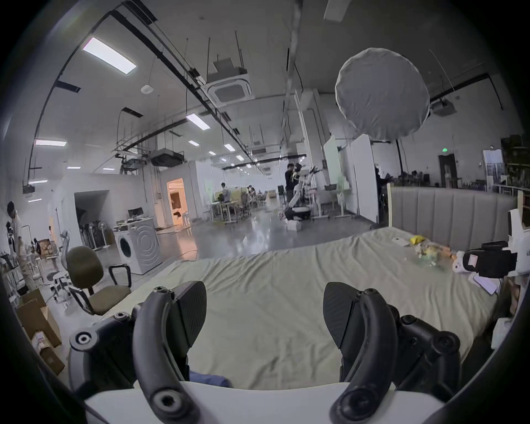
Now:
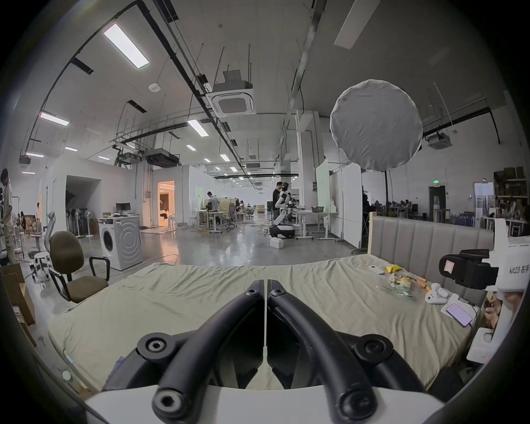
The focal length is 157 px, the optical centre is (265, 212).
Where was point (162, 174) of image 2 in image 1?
[169, 173]
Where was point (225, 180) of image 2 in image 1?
[233, 170]
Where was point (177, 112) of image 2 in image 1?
[174, 110]
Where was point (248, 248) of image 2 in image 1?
[265, 235]
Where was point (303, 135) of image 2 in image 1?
[305, 114]
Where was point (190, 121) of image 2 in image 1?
[188, 116]
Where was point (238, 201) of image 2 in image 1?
[250, 188]
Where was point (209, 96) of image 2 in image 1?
[204, 88]
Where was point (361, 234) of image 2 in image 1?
[378, 208]
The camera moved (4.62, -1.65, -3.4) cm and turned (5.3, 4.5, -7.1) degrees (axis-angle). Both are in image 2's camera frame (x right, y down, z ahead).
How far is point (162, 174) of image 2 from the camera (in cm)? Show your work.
In image 1: (169, 173)
Lens distortion: too large to triangulate
Depth: about 652.7 cm
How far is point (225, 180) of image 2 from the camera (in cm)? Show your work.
In image 1: (233, 170)
Lens distortion: small
With the camera's turn undone = (233, 170) rotated by (-5.3, -4.5, 7.1) degrees = (225, 180)
Shift in x = 225 - 225 = 0 px, too small to triangulate
Depth: about 748.8 cm
